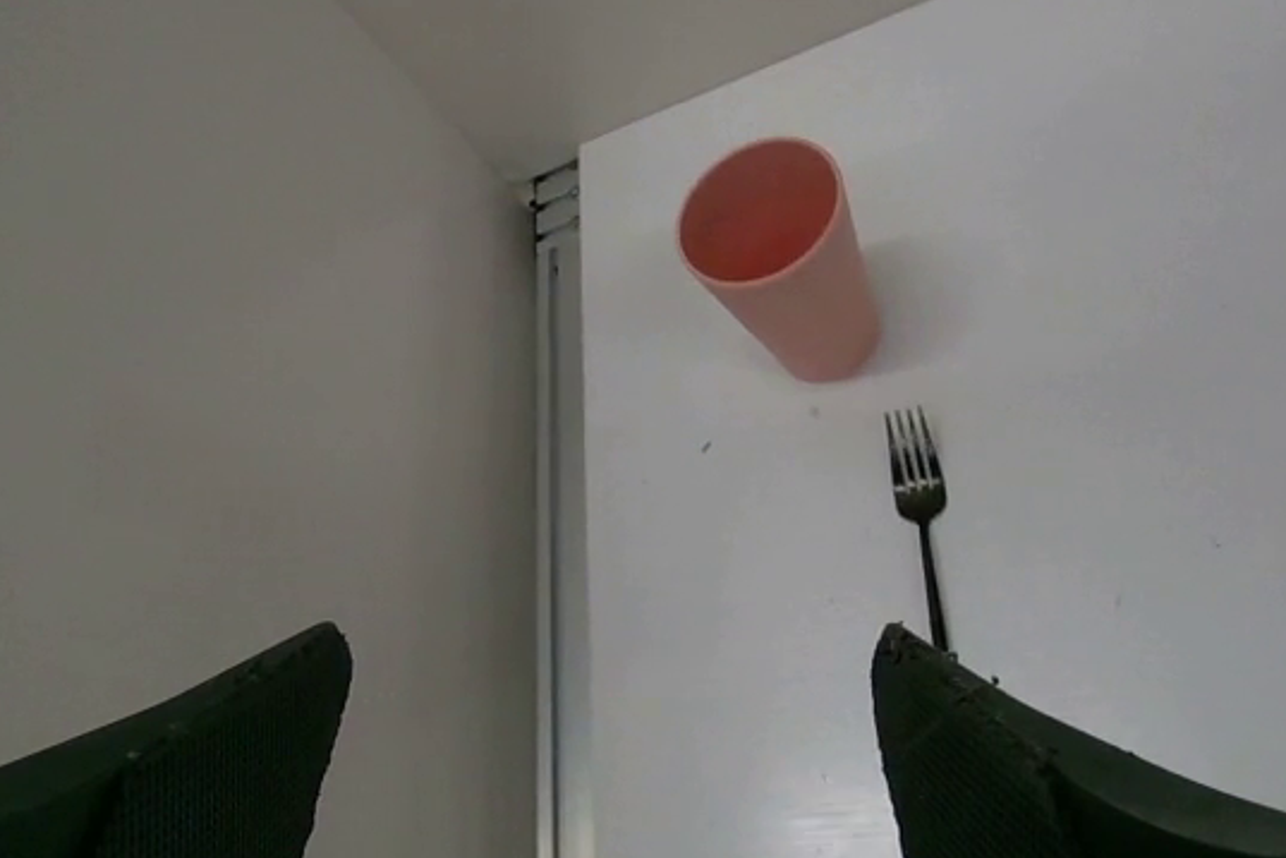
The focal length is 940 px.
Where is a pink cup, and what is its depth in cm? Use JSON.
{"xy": [767, 226], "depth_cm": 51.2}
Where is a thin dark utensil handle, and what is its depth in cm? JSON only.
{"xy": [932, 578], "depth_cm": 48.6}
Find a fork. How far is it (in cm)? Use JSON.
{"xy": [911, 442], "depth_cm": 51.6}
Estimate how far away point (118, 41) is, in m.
0.427
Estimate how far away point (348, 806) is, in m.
0.456
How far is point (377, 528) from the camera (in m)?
0.518
